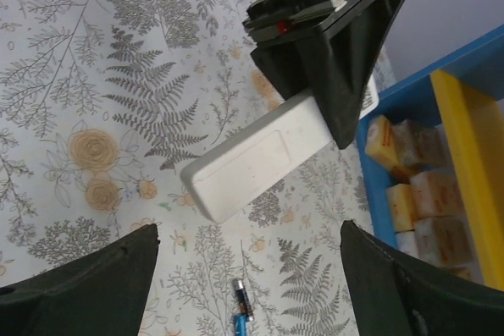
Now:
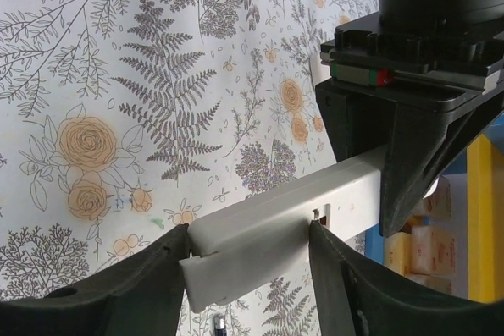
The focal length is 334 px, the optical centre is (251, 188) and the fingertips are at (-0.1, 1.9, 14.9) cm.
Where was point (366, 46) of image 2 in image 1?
[266, 10]
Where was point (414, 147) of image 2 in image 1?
[321, 66]
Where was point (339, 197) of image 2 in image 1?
[285, 123]
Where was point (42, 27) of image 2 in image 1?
[40, 67]
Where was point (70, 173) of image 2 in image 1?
[84, 175]
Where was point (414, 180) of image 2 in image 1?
[334, 93]
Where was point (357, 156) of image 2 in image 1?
[297, 94]
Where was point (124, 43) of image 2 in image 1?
[107, 67]
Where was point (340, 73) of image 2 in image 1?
[259, 36]
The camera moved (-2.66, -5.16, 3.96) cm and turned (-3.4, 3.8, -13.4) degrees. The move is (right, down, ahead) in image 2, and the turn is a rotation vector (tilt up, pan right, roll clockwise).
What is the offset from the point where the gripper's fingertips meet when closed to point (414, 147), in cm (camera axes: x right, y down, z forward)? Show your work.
Same point in image 1: (321, 66)
Lens distortion: small
Without the rotation = (321, 66) rotated by (3.4, -3.8, 13.4) degrees = (328, 62)
Shift in x = 328 - 414 = -86 px
Pixels from centre = 328 - 251 = 77 px
Depth = (focal length * move right - pixels from centre * move ahead) / shift = (334 * (-2.66) - 77 * 3.96) / (-86) = (-888.44 - 304.92) / (-86) = -1193.36 / (-86) = 13.9 cm
Right of the camera = (x - centre x) * depth / focal length = (414 - 251) * 13.9 / 334 = 6.8 cm
Down from the camera = (y - centre y) * depth / focal length = (147 - 188) * 13.9 / 334 = -1.7 cm
Offset = (right, down, depth) - fingertips = (6.8, -1.7, 13.9) - (-0.1, 1.9, 14.9) = (6.9, -3.6, -1.0) cm
Between the fingers? no
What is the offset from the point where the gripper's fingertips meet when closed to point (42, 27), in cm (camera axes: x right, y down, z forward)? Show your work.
Same point in image 1: (40, 67)
Lens distortion: small
Without the rotation = (40, 67) rotated by (3.4, -3.8, 13.4) degrees = (40, -14)
Shift in y = -14 - 27 = -41 px
Pixels from centre = -14 - 188 = -202 px
Depth = (focal length * move down - pixels from centre * move ahead) / shift = (334 * (-5.16) - (-202) * 3.96) / (-41) = (-1723.44 - (-799.92)) / (-41) = -923.52 / (-41) = 22.5 cm
Right of the camera: about -14.3 cm
Down from the camera: about -11.0 cm
Offset = (right, down, depth) - fingertips = (-14.3, -11.0, 22.5) - (-0.1, 1.9, 14.9) = (-14.2, -12.9, 7.6) cm
Between the fingers? no
